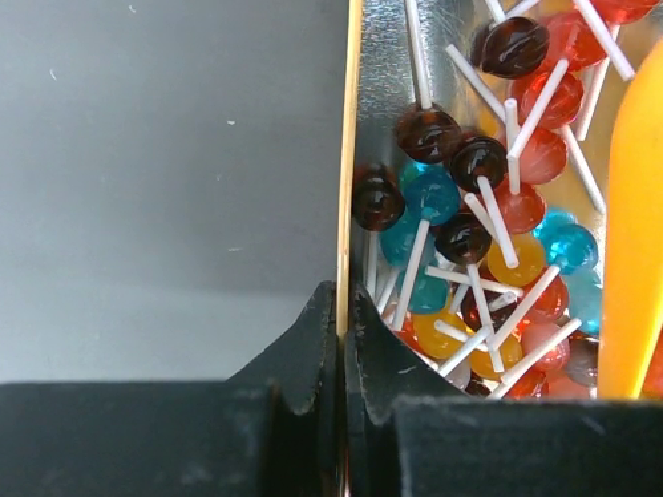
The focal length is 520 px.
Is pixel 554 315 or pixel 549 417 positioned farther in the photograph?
pixel 554 315

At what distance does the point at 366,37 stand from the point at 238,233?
0.06m

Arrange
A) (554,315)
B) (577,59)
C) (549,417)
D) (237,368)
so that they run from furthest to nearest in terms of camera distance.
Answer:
(237,368) > (554,315) > (577,59) > (549,417)

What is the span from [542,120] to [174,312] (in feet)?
0.39

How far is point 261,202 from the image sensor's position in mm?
147

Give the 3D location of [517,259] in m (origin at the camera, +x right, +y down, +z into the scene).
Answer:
(0.049, 0.003, 0.135)

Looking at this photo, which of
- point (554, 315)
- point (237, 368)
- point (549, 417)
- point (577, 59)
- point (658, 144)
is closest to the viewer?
point (549, 417)

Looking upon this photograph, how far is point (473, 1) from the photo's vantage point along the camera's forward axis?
12.1 cm

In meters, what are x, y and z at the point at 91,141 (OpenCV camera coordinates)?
(-0.066, -0.030, 0.142)

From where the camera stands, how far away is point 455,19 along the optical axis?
0.404ft

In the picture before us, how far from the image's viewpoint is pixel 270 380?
0.08 meters

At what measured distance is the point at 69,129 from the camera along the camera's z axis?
0.14 m

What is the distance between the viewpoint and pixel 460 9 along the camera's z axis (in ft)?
0.40

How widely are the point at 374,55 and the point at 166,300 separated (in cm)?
9.5

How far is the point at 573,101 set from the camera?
12.2 centimetres

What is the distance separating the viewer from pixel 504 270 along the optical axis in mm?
140

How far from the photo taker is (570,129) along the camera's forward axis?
130 millimetres

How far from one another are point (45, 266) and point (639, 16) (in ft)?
0.57

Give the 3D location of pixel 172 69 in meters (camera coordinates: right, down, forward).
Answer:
(-0.042, -0.047, 0.134)

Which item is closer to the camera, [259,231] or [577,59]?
[577,59]

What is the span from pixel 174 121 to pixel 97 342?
0.255ft

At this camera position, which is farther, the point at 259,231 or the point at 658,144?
the point at 259,231

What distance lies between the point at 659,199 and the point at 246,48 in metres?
0.10
